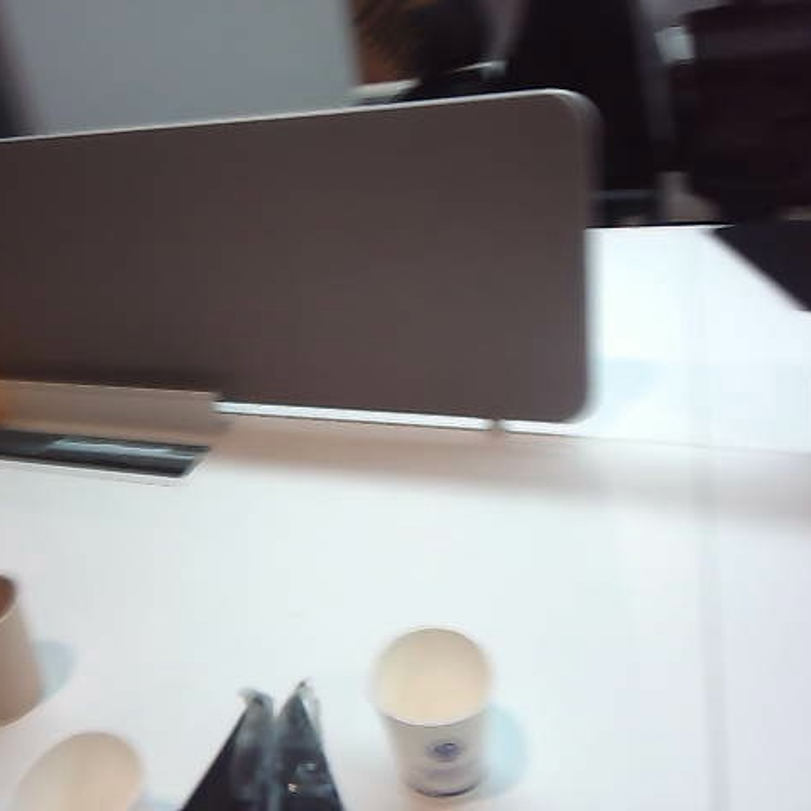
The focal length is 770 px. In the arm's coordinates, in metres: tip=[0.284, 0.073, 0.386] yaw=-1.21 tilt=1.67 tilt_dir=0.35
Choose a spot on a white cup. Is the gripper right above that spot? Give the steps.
White cup: at (431, 708)
Spot straight below the gripper: below the picture
Offset right in the picture ≈ 0.013 m
Offset up in the picture ≈ 0.292 m
Picture right, in the arm's axes = (cos(yaw), sin(yaw)) = (cos(-1.21), sin(-1.21)) = (0.353, -0.936)
Picture up, in the arm's axes = (-sin(yaw), cos(yaw)) = (0.936, 0.353)
Move = offset right * picture right + offset up * picture up = 0.013 * (0.353, -0.936) + 0.292 * (0.936, 0.353) = (0.278, 0.091) m
Target = tip + move = (0.284, 0.073) + (0.278, 0.091) = (0.562, 0.164) m
Distance to move = sqrt(0.278^2 + 0.091^2) = 0.293 m
Lined up (within 0.02 m)? 0.293 >= 0.02, so no
